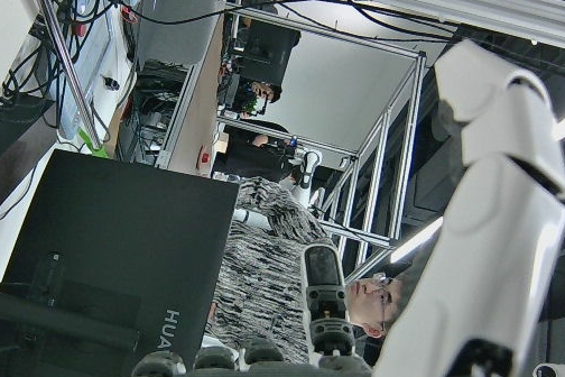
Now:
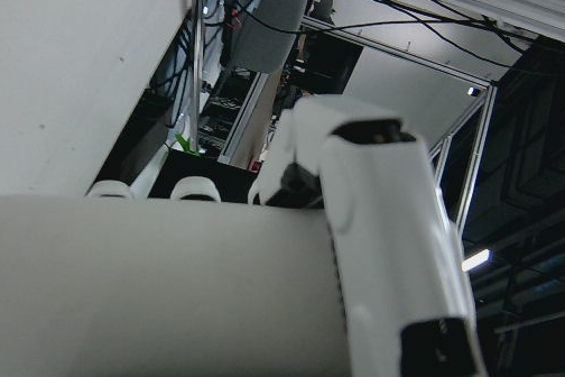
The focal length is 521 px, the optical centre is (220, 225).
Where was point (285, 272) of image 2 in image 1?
out of view
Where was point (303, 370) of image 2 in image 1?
out of view
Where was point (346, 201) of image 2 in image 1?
moved
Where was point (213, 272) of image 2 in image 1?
out of view
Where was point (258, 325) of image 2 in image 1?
out of view
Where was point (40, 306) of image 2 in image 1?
out of view
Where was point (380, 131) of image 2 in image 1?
on the gripper
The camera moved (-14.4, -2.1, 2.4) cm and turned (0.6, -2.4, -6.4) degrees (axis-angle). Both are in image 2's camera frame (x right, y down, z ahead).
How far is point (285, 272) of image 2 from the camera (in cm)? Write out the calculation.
Same point in image 1: out of view, so can't triangulate
Depth by eye ~ 11.2 cm
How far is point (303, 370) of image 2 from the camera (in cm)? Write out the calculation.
Same point in image 1: out of view, so can't triangulate
Depth by eye ~ 11.2 cm
